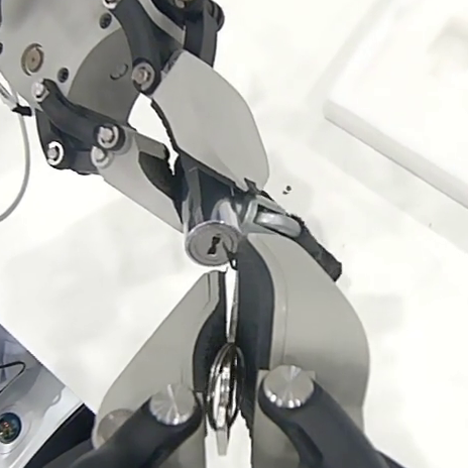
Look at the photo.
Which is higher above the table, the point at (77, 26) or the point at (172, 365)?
It's the point at (172, 365).
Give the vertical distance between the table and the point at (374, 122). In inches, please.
Its height is 1.4 inches.
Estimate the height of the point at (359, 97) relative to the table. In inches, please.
It's 1.4 inches up.
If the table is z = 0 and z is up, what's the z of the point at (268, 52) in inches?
It's 0.0 inches up.
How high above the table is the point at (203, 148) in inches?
Its height is 12.0 inches.
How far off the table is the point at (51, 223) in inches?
It's 0.0 inches up.
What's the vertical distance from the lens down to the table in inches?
The camera is at 17.7 inches.
